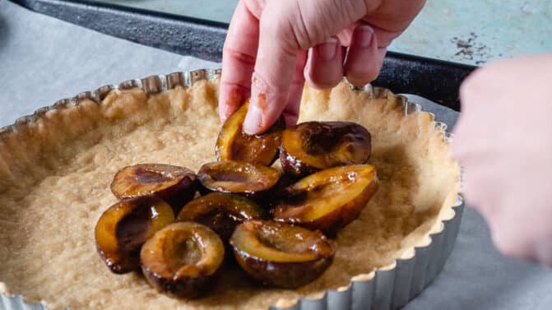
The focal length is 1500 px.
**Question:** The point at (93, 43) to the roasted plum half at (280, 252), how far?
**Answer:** 0.281 meters

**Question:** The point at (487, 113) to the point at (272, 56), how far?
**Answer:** 0.201 meters

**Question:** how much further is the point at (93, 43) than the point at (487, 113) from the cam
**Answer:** 0.356 meters

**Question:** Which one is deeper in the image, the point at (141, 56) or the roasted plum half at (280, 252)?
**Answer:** the point at (141, 56)

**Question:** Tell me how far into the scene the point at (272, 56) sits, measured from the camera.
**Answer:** 0.712 meters

